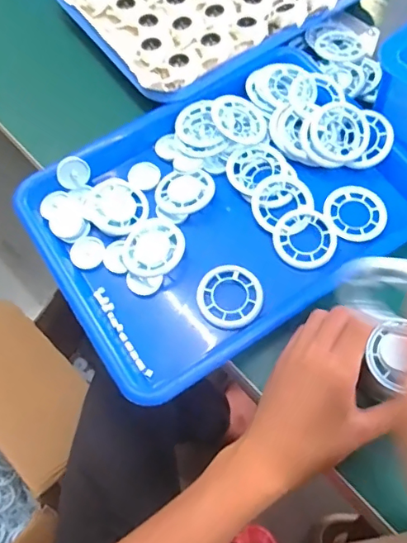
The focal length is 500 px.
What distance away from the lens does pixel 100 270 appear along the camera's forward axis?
463 millimetres

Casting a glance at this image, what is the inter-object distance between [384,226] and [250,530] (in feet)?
2.55

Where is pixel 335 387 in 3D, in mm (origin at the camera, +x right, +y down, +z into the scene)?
(94, 82, 354)

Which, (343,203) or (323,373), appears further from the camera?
(343,203)

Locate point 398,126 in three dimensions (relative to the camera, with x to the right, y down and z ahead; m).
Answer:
(0.185, -0.137, 0.475)

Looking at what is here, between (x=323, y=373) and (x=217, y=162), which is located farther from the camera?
(x=217, y=162)

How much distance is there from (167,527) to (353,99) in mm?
429

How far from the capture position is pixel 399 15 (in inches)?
18.27

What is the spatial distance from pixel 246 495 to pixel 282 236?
0.731ft

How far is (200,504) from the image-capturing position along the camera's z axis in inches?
13.92

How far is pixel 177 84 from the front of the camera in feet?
1.73

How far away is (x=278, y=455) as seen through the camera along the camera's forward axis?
0.35 m

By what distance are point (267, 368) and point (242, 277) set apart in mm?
84

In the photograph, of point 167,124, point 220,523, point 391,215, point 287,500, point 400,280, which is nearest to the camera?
point 400,280

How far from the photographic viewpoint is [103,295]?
1.491 feet

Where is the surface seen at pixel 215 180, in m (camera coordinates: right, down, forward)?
(0.012, -0.087, 0.487)

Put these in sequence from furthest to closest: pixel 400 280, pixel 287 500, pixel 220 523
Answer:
pixel 287 500
pixel 220 523
pixel 400 280

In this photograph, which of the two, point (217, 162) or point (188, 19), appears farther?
point (188, 19)

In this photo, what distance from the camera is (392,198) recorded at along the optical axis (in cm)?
47.4

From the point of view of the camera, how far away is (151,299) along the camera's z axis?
452 millimetres

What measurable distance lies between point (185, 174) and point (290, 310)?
0.17m

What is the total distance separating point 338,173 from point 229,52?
18.0 cm

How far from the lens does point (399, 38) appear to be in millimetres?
454
